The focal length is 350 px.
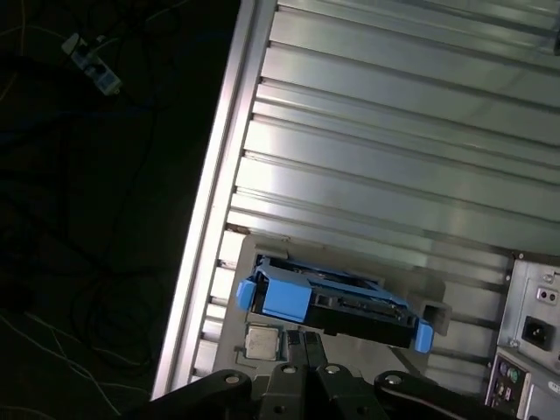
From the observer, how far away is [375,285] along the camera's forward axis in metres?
0.301

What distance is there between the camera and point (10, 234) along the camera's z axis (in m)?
1.186

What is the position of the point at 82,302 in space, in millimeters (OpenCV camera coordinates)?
(-689, 306, 1196)

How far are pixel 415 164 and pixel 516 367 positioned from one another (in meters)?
0.218

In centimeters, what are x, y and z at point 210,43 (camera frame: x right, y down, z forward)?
(-23.9, -58.9, 118.2)

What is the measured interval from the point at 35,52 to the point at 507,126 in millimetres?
1424

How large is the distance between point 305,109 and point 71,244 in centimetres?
112.3

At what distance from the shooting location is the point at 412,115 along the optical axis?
368mm

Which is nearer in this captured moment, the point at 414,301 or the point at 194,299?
the point at 414,301

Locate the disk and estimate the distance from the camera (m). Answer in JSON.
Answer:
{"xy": [337, 297], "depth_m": 0.212}

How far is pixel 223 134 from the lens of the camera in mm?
366

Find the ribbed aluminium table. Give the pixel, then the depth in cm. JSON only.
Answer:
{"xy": [394, 131], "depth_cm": 36.8}

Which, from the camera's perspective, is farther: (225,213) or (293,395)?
(225,213)

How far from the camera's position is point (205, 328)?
0.367 metres

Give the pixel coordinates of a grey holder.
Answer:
[433, 315]

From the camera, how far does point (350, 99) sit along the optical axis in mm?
368

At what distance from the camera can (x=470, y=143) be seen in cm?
36.8

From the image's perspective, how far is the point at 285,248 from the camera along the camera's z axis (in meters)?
0.360

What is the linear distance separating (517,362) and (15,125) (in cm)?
148.3

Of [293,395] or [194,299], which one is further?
[194,299]
